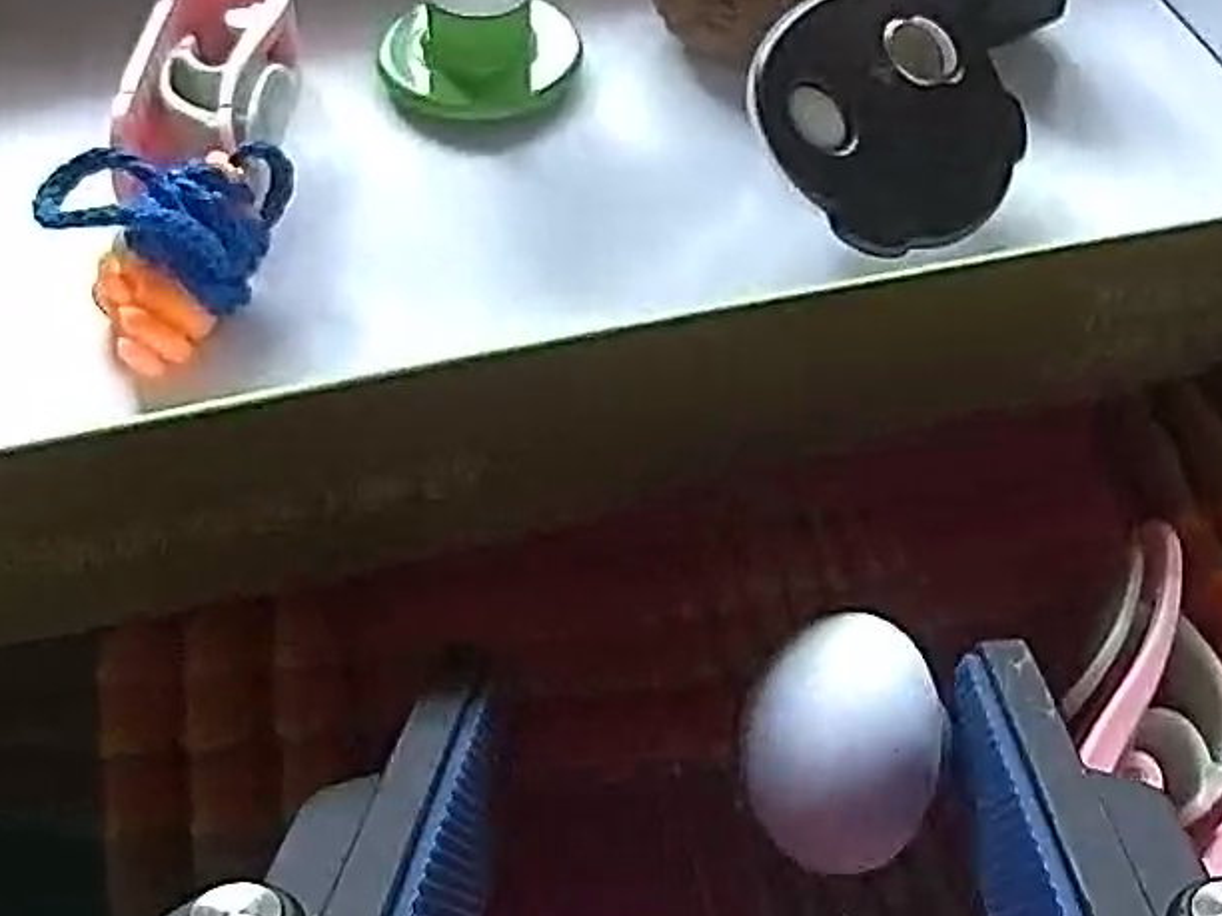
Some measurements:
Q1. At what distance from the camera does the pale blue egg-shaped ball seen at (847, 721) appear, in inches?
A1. 4.5 in.

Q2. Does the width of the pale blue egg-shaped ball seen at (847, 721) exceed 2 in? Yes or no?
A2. No.

